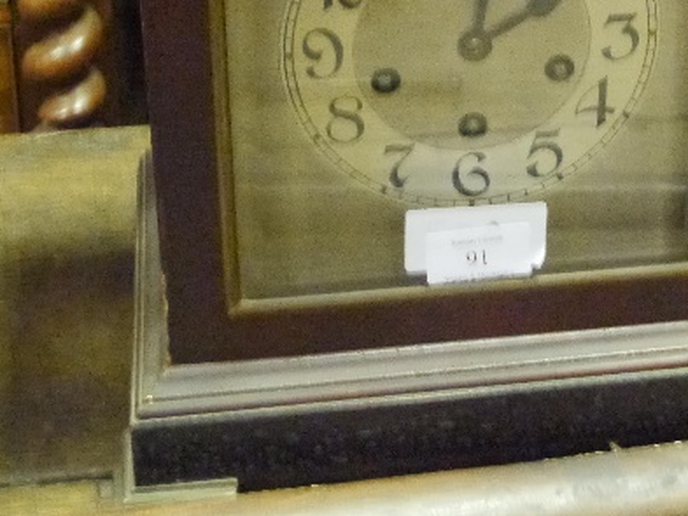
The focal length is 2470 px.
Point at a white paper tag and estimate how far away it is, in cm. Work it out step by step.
Pixel: (477, 242)
Endpoints: (407, 247), (545, 237)
Span in pixels = sqrt((545 - 407)**2 + (247 - 237)**2) = 138 px
Physical span ~ 5.6 cm
Distance from the camera = focal length * physical span / span in pixels = 2470 * 5.6 / 138 = 100.2 cm
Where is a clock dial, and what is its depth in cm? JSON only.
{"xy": [475, 2], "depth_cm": 97.6}
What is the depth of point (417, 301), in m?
1.000
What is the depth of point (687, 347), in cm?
101.4
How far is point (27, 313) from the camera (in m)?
1.094
